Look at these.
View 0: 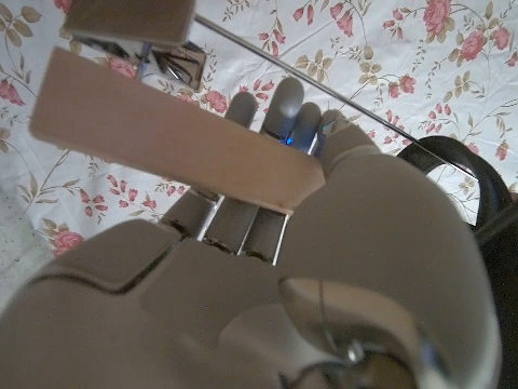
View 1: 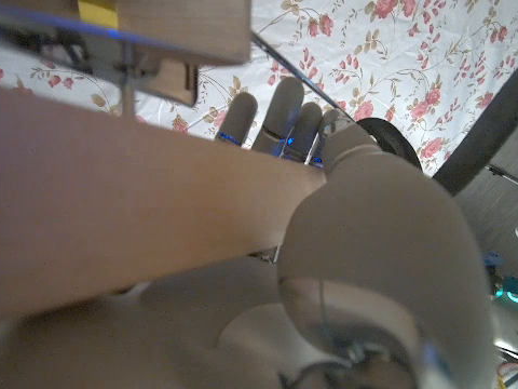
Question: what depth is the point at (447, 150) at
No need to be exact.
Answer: 901 millimetres

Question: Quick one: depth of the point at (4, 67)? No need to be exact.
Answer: 416 millimetres

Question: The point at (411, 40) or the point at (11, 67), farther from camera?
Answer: the point at (411, 40)

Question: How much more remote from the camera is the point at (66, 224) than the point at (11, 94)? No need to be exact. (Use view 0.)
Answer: 104 millimetres

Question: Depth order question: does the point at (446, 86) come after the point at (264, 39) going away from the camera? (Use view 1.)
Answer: yes

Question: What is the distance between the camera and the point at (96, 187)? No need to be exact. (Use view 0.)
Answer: 493 millimetres

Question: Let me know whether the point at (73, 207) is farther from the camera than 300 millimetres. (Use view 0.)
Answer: yes

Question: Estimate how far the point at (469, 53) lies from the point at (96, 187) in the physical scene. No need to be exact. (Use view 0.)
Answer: 803 millimetres

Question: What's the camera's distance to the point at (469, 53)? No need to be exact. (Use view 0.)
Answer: 493 millimetres

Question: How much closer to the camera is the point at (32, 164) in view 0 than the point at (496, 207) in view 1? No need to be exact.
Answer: 1162 millimetres

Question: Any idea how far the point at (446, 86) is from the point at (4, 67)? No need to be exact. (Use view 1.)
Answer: 1043 millimetres

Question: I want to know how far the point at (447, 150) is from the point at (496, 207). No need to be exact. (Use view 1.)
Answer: 1196 millimetres

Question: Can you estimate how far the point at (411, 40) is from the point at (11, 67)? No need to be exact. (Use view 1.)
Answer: 832 millimetres

